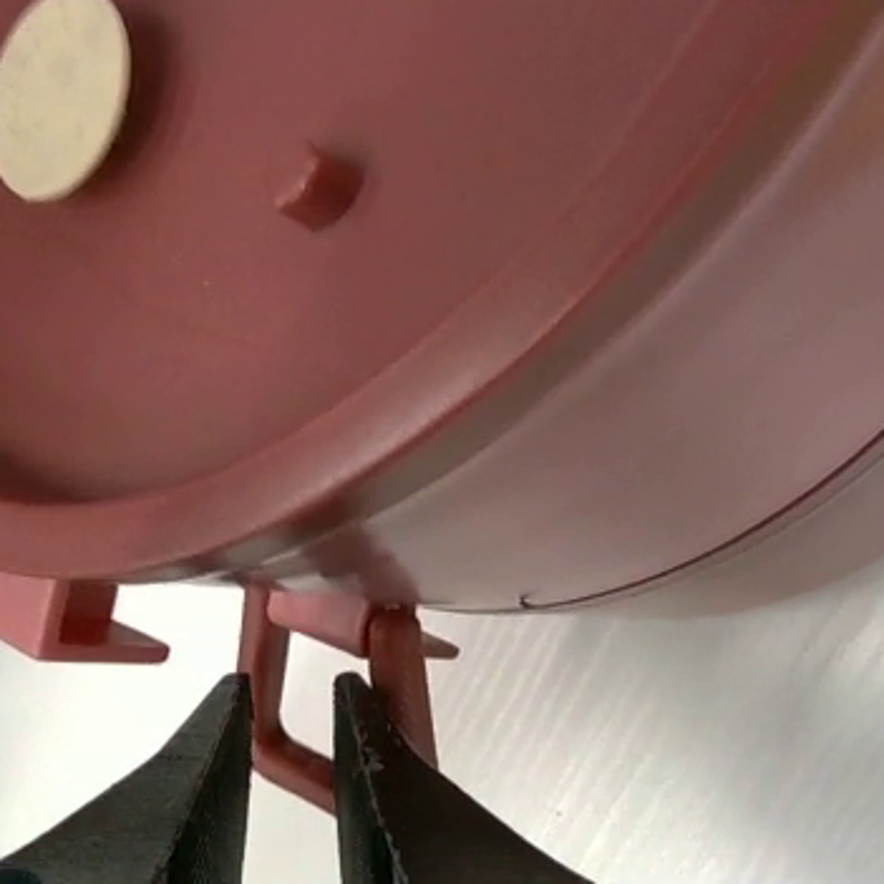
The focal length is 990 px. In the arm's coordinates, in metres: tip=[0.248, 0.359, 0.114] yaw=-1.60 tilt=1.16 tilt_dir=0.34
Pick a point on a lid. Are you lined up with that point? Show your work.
Lid: at (147, 268)
Spot straight below the gripper: (572, 702)
Gap right in the picture ≈ 0.027 m (measured in the arm's xy plane; from this camera angle, the point appears left of the landing spot)
Gap up in the picture ≈ 0.041 m
Picture right, in the arm's axes = (cos(yaw), sin(yaw)) = (cos(-1.60), sin(-1.60)) = (-0.029, -1.000)
Picture up, in the arm's axes = (-sin(yaw), cos(yaw)) = (1.000, -0.029)
Move = gap right · picture right + gap up · picture up = 0.027 · (-0.029, -1.000) + 0.041 · (1.000, -0.029) = (0.040, -0.028) m
New position = tip + move = (0.248, 0.359) + (0.040, -0.028) = (0.288, 0.331) m
Distance to move = √(0.040² + (-0.028)²) = 0.049 m
Lined up (within 0.02 m)? 0.049 ≥ 0.02, so no
